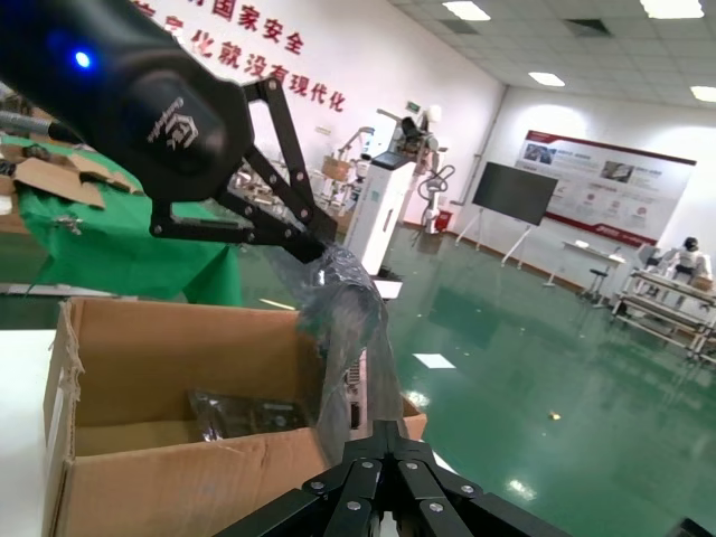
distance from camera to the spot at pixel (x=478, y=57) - 6869 millimetres
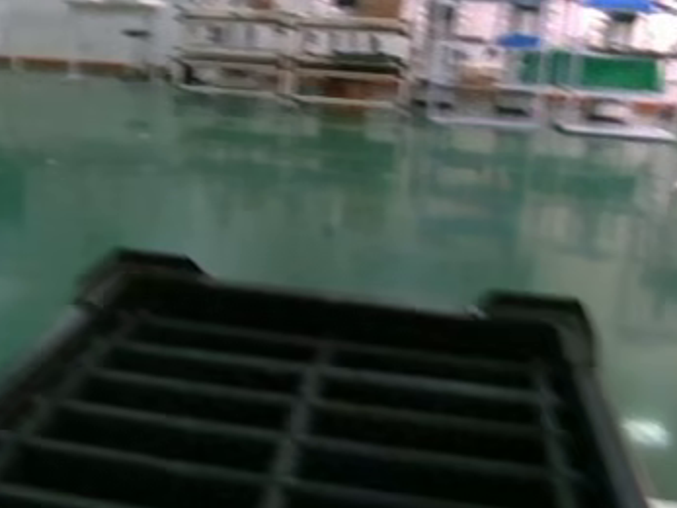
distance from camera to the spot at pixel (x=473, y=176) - 4334 millimetres
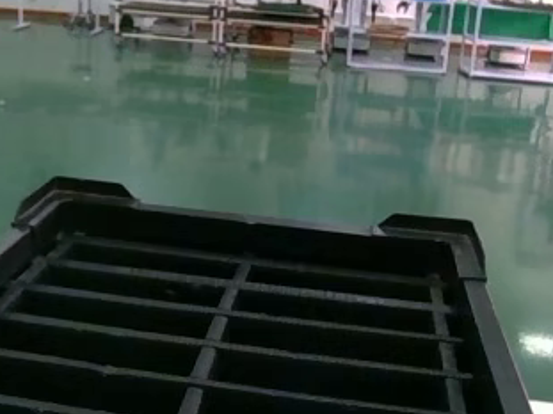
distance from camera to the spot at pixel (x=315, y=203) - 2934 millimetres
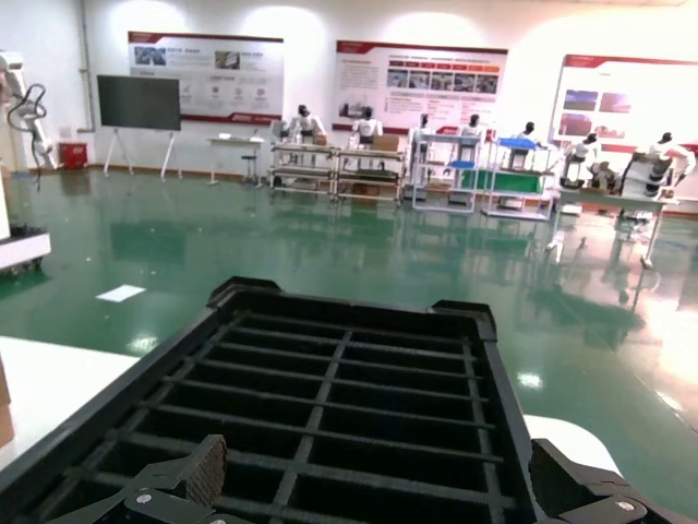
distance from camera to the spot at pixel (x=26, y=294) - 2567 millimetres
